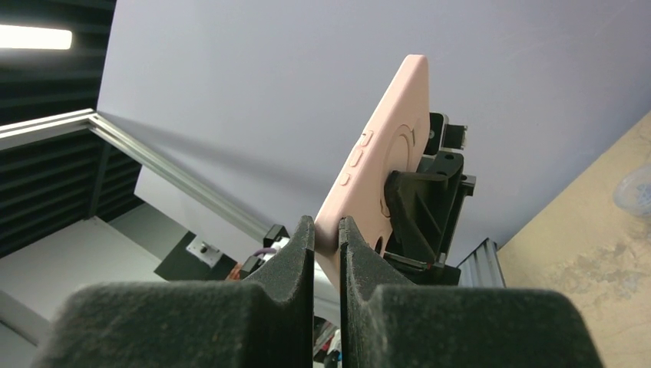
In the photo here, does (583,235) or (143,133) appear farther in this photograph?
(143,133)

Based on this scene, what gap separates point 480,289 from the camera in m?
0.035

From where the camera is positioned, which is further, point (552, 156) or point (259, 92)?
point (259, 92)

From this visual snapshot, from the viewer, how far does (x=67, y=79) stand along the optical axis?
7.225 feet

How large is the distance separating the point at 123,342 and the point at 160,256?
3478 millimetres

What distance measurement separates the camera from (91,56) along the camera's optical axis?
2.265m

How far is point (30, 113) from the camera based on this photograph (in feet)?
6.900

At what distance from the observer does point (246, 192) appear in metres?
0.794

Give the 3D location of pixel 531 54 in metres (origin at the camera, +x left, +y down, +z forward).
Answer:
(-0.312, -0.212, 0.515)

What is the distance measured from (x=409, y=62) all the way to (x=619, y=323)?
362 mm

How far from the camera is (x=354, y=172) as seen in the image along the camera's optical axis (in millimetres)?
153

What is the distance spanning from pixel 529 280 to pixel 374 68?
0.428 meters

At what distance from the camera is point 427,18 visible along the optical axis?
0.535m

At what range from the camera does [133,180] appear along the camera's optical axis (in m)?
3.290

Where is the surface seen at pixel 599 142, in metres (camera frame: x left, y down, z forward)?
(-0.433, -0.077, 0.533)

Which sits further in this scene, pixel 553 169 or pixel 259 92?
pixel 259 92

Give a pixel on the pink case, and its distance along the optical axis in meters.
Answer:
[380, 169], 0.170 meters

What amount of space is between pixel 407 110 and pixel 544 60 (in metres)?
0.460
